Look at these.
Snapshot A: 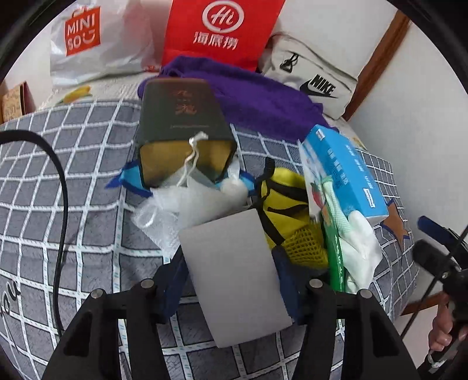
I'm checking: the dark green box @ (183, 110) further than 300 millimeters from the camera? no
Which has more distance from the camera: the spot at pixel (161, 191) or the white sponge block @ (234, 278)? It's the spot at pixel (161, 191).
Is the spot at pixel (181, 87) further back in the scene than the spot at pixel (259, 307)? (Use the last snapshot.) yes
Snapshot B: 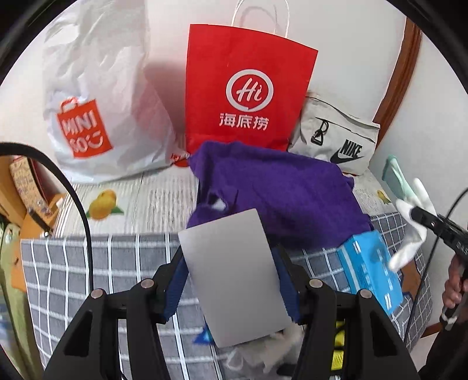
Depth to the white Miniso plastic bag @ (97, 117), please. 169 millimeters from the camera.
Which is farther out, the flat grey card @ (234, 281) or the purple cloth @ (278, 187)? the purple cloth
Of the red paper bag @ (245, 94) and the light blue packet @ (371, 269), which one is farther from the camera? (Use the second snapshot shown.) It would be the red paper bag.
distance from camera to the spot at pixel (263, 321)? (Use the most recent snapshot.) Looks like 91 millimeters.
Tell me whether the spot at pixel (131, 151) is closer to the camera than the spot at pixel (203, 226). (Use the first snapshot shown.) no
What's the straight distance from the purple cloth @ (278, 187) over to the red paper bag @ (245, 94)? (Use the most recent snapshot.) Looks like 189 millimeters.
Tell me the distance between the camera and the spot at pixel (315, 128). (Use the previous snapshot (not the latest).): It's about 228 millimeters away.
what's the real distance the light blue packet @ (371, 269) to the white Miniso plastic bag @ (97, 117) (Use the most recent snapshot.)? Straight line: 453 millimeters.
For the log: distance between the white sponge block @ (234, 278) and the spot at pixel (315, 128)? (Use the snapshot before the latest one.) I get 236 millimeters.
